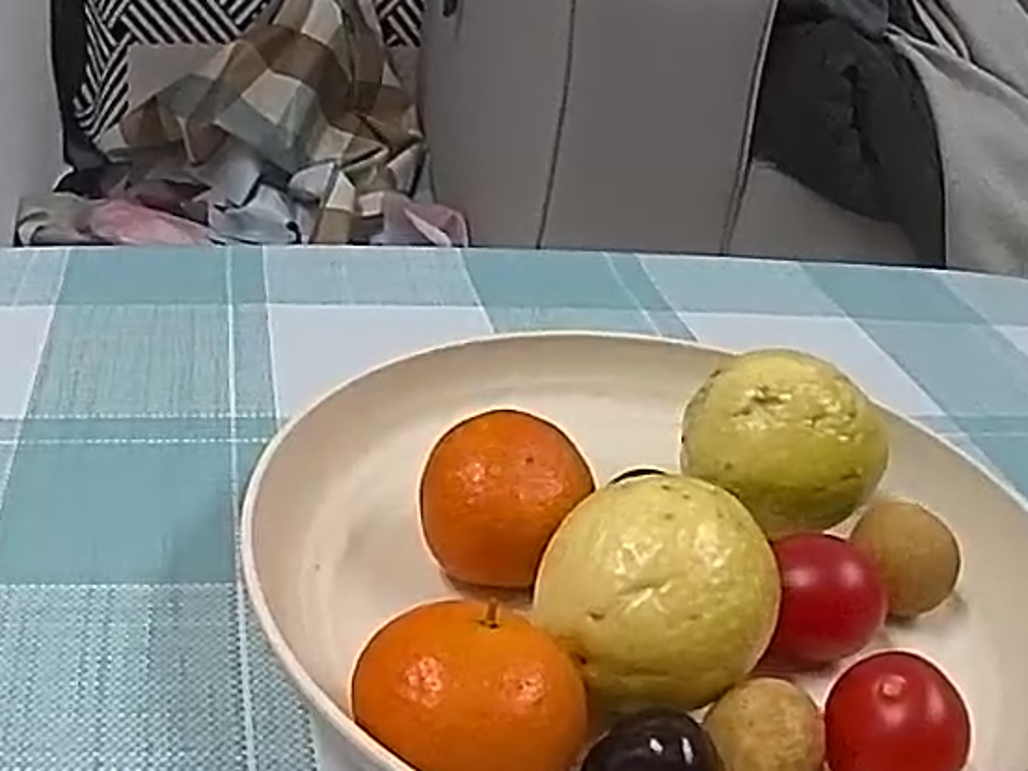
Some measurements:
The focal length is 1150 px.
Query: Suppose the green guava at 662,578 and the red fruit at 898,729 swapped positions. From the camera's view, which side of the green guava would the red fruit at 898,729 sit on, left or right?
Result: Left
Query: Seen from the camera, does reaching the green guava from its right put the hand between the red fruit at 898,729 and the green guava?
Result: Yes
